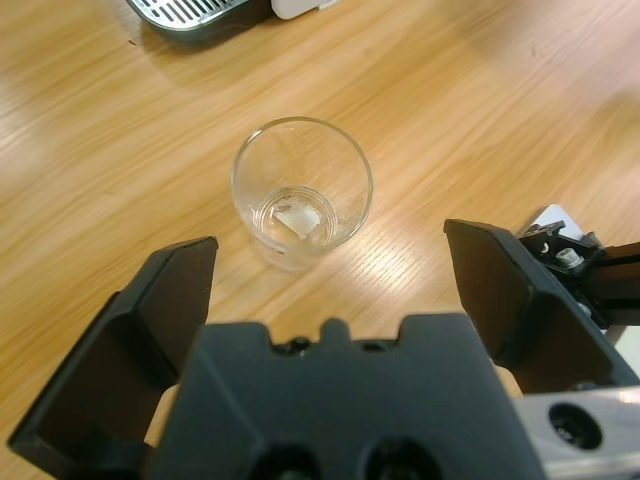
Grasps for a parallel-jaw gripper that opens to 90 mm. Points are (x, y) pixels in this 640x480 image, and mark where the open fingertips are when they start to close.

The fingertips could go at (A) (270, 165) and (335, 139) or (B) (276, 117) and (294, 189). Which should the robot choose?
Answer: B

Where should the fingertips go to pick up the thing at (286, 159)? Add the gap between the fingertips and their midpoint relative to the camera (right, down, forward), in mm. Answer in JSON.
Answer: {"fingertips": [[291, 115], [304, 189]], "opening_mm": 49, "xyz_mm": [-18, -66, 183]}

